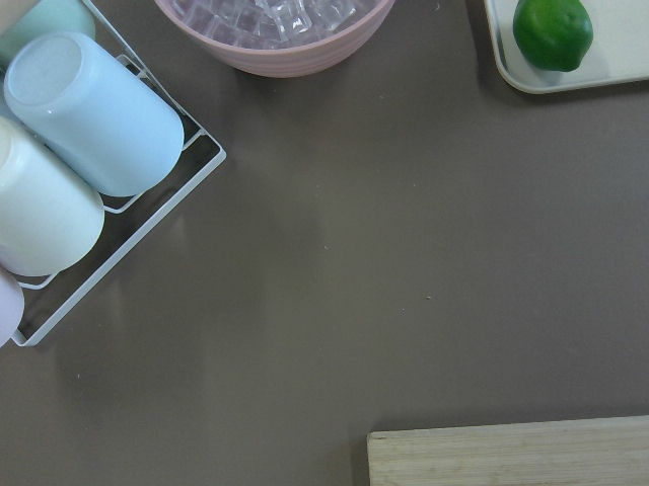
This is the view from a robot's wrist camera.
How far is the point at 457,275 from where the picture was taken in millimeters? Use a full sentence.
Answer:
The depth of the point at 457,275 is 376mm.
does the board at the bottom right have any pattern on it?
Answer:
yes, it has a fine light wood grain running along it.
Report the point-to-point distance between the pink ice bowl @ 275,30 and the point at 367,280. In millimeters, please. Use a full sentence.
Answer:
A straight line from the pink ice bowl @ 275,30 to the point at 367,280 would be 201mm long.
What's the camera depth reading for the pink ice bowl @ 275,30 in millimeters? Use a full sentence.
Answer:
The distance from the camera to the pink ice bowl @ 275,30 is 343mm.
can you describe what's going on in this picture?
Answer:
it's a view of a dark grey-brown surface with a few kitchen things around the edges. there's a rack of pastel cups on the left, a pink bowl of clear ice cubes at the top, and a green lime on a pale tray at the top right. a light wooden board pokes in at the bottom right, and the middle is empty.
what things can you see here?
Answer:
pastel cups in a wire rack, a pink bowl of ice cubes, a lime on a tray, and a wooden board.
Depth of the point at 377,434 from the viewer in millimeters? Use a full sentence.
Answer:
From the viewpoint of this photo, the point at 377,434 is 354mm away.
